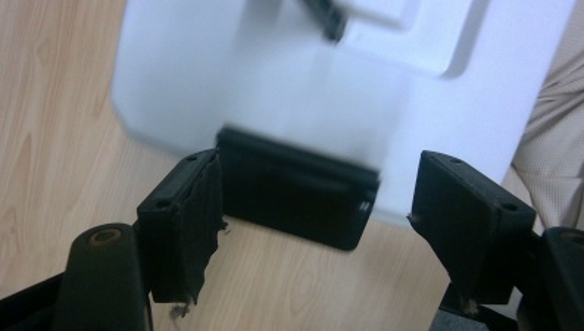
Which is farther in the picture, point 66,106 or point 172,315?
point 172,315

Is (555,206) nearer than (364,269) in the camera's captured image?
No

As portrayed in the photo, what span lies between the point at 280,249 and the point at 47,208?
219 mm

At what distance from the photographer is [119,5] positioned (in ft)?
0.881

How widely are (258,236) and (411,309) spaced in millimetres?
158

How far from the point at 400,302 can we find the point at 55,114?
35.8 centimetres

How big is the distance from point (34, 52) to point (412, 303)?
0.407 m

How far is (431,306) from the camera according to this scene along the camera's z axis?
297 mm

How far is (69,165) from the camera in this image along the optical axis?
288 millimetres

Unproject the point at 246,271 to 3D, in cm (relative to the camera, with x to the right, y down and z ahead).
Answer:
(-4.2, 9.8, 29.6)

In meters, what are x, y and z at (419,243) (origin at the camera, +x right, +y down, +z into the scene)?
(0.116, 0.070, 0.289)

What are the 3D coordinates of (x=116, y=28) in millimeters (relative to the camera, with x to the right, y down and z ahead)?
(-151, -118, 271)

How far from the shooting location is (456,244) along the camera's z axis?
0.266 feet

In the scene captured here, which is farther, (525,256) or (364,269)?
(364,269)

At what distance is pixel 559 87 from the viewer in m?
0.313

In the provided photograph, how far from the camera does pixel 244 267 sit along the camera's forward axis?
0.296 meters

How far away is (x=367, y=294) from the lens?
0.297 metres

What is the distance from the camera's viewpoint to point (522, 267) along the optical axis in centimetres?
7.1

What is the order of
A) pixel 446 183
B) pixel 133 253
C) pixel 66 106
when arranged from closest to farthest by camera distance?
pixel 133 253, pixel 446 183, pixel 66 106

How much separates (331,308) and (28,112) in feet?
1.077

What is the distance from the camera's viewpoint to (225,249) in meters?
0.294

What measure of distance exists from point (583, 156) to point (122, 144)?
431mm

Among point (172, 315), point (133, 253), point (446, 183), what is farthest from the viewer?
point (172, 315)
